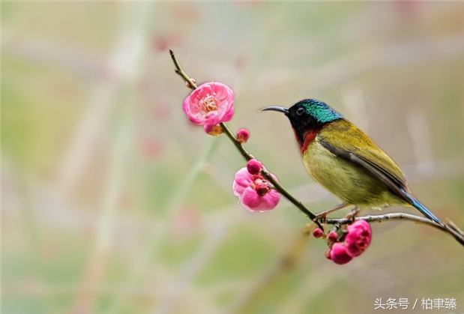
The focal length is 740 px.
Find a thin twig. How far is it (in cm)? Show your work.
Pixel: (246, 153)
Edges: (169, 49), (321, 228)
Span in pixels = sqrt((321 - 169)**2 + (228 - 49)**2) = 235 px
Physical span ~ 8.9 cm
Distance from the camera = focal length * physical span / span in pixels = 740 * 8.9 / 235 = 28.0 cm
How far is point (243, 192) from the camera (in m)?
0.300
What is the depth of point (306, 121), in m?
0.379
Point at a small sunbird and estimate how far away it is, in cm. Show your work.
Pixel: (348, 160)
Edges: (268, 106), (442, 225)
Span in pixels = sqrt((442 - 268)**2 + (225 - 106)**2) = 211 px
Physical span ~ 10.2 cm
Distance from the camera = focal length * physical span / span in pixels = 740 * 10.2 / 211 = 35.8 cm
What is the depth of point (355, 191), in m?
0.354
